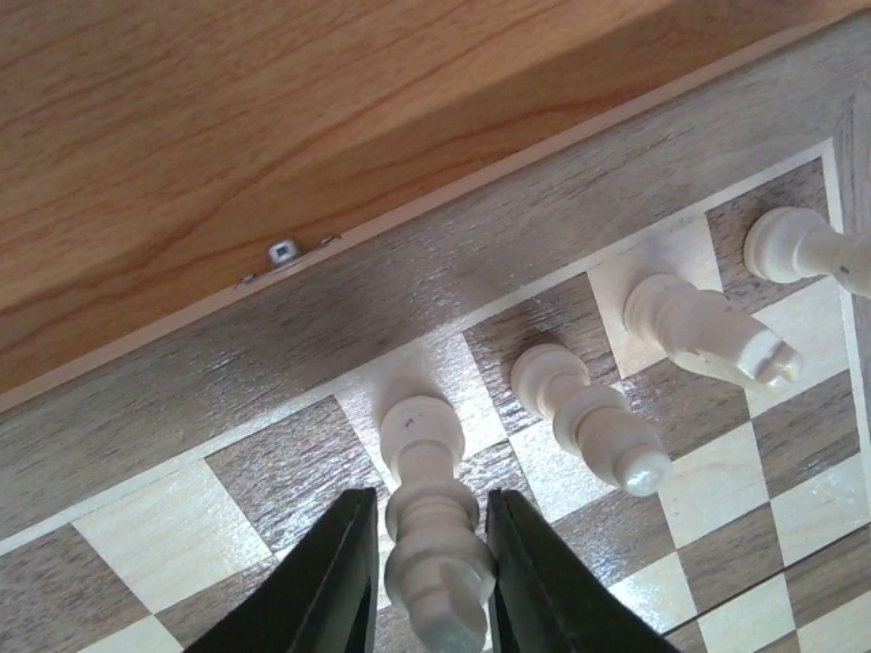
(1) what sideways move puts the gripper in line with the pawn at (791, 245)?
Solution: Right: 7.7 centimeters
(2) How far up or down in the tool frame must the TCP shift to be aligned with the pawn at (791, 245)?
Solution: Up: 4.0 centimeters
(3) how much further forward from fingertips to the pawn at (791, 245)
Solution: 3.9 centimeters
